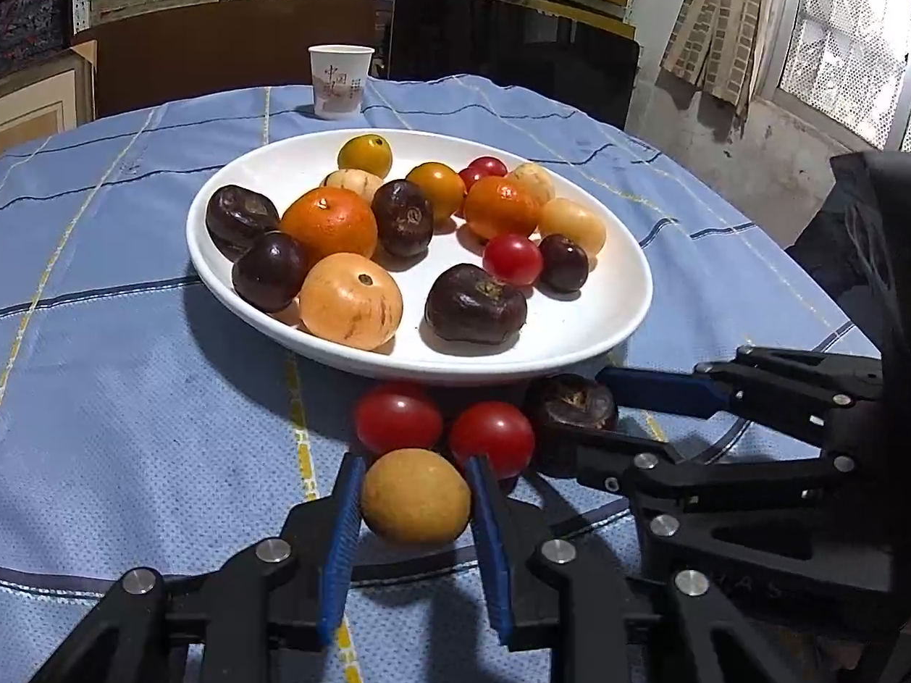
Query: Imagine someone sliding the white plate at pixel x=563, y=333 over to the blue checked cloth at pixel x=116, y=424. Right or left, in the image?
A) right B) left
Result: B
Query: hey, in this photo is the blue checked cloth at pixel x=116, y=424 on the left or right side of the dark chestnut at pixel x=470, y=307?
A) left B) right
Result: A
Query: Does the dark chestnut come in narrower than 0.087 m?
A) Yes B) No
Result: A
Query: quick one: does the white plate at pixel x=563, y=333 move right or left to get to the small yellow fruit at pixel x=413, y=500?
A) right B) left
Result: B
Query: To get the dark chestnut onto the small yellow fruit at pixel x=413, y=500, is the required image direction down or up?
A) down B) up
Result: A
